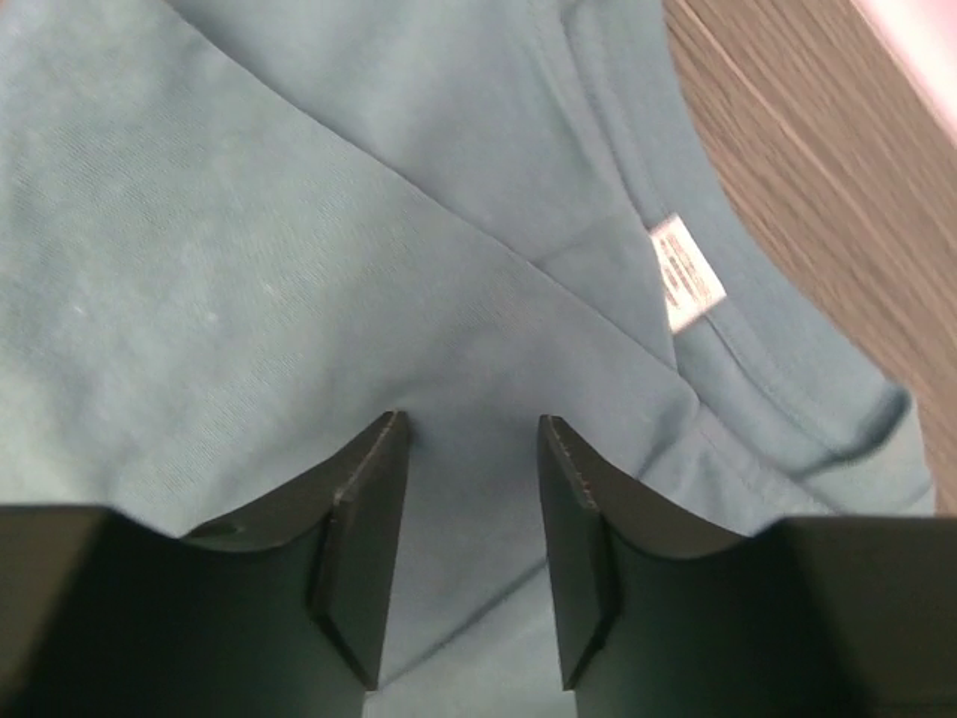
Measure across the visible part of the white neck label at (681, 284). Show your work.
Actual size ≈ 2.7 cm
Edges: (650, 234), (701, 315)
Apparent size = √((701 − 650)² + (315 − 234)²) = 96 px
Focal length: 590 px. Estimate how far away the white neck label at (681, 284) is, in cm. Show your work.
Distance from the camera = focal length × actual size ÷ apparent size = 590 × 2.7 ÷ 96 = 16.6 cm
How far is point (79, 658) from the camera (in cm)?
3.5
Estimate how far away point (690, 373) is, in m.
0.17
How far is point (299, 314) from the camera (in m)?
0.14
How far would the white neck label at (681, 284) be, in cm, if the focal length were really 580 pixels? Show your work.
Distance from the camera = focal length × actual size ÷ apparent size = 580 × 2.7 ÷ 96 = 16.3 cm
